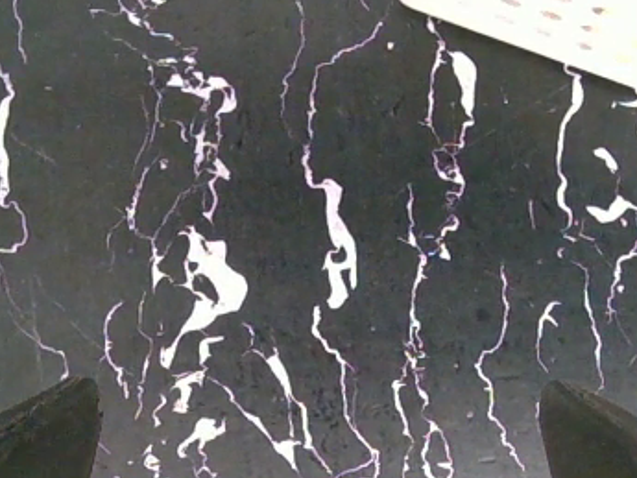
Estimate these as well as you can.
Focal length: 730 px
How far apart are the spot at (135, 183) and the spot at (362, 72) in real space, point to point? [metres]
Best guess: 0.105 m.

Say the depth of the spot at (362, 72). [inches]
I'd estimate 12.0 in.

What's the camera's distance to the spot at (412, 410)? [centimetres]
The spot at (412, 410) sits about 28.4 cm away.

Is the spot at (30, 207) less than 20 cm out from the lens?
No.

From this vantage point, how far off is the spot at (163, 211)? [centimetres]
Close to 30.6 cm.

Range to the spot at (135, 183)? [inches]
Depth: 12.2 in.

